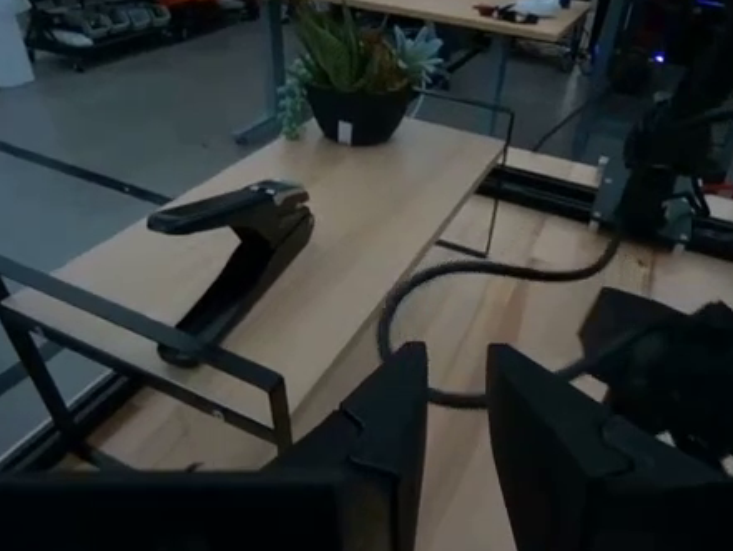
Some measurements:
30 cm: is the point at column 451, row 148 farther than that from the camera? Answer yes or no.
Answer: yes
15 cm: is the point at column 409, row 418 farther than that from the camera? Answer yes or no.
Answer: no
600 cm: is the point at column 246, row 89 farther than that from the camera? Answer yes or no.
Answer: no
